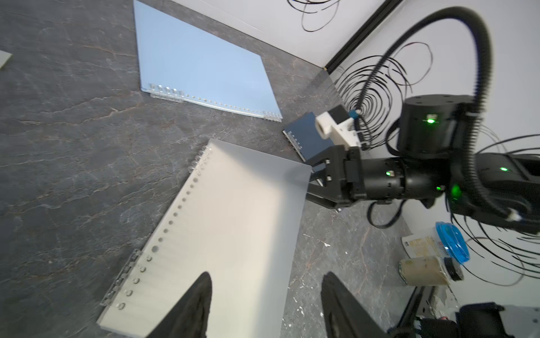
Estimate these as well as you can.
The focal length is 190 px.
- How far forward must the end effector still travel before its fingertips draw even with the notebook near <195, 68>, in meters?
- 0.311 m
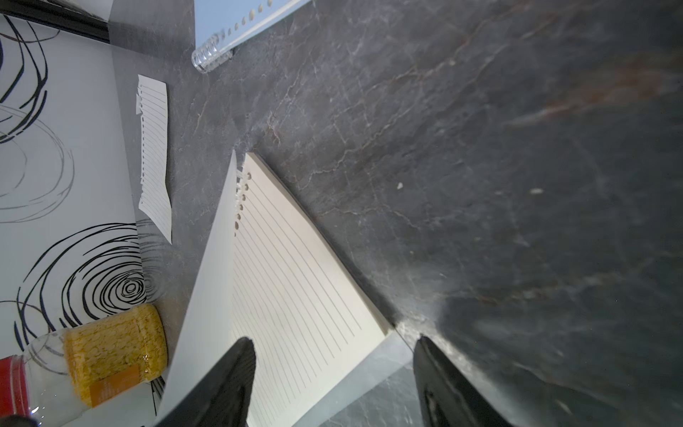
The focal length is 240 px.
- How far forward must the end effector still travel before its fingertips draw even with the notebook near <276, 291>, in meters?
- 0.071 m
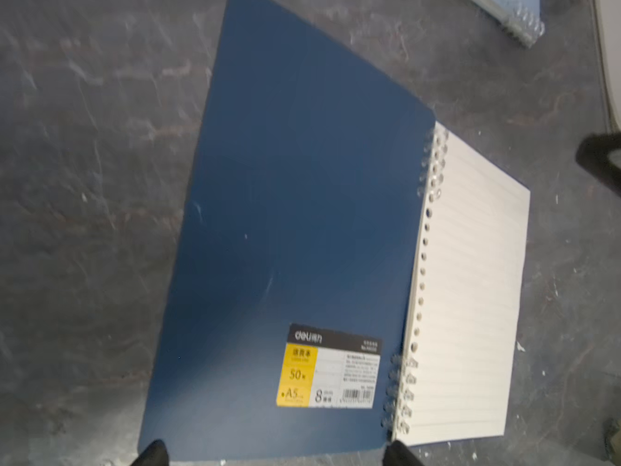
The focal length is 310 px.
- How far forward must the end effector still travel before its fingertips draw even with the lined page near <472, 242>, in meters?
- 0.165 m
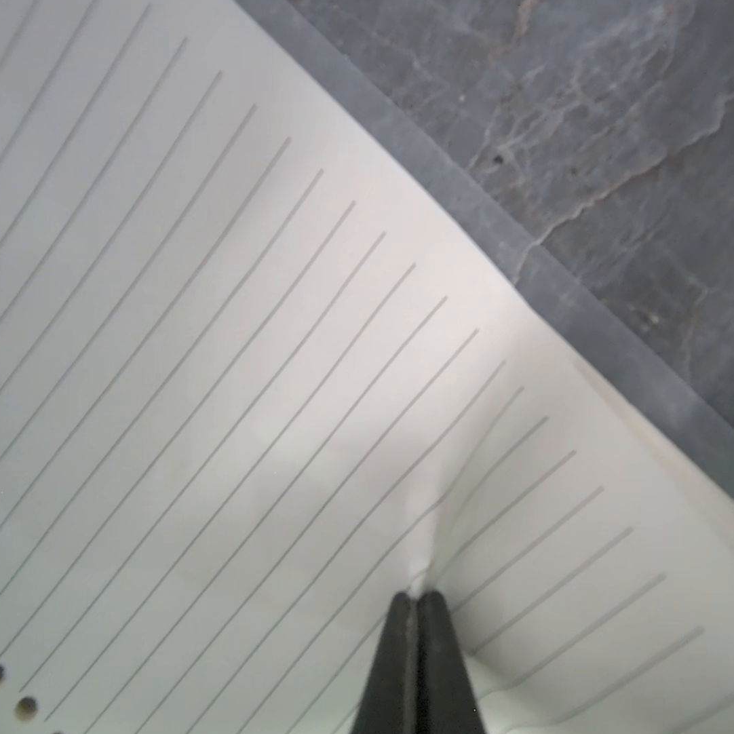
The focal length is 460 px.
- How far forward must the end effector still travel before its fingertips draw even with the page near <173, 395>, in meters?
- 0.020 m
